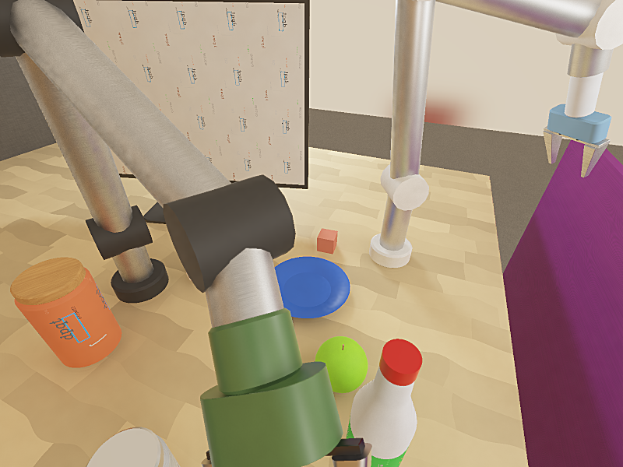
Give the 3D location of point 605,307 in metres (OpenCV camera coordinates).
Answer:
(0.548, 0.137, 0.583)

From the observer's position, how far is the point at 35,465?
1.222ft

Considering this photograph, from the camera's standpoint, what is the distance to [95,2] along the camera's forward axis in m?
0.588

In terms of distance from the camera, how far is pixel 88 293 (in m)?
0.431

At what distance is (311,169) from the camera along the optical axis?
105.7 centimetres

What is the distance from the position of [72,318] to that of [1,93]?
1106 millimetres

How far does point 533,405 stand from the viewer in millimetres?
753

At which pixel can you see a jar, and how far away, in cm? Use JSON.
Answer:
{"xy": [67, 310], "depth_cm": 41.0}

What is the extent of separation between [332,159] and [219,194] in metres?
0.937

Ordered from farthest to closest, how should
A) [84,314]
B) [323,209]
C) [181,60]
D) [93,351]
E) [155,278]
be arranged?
[323,209]
[181,60]
[155,278]
[93,351]
[84,314]

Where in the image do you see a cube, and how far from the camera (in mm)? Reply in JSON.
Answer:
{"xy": [327, 240], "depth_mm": 680}

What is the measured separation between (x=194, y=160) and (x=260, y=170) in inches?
20.42

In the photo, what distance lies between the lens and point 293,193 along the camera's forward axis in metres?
0.920

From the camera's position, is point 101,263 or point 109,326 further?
point 101,263

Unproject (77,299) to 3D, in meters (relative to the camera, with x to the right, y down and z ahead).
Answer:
(-0.311, 0.087, 0.415)

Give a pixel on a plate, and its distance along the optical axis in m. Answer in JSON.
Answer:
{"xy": [311, 286], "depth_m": 0.610}

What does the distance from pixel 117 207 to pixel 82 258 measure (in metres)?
0.295

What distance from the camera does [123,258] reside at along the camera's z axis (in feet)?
1.752

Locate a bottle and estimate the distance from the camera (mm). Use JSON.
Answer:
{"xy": [388, 405], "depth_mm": 256}

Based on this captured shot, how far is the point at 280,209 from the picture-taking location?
0.780ft

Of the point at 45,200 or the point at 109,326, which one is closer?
the point at 109,326
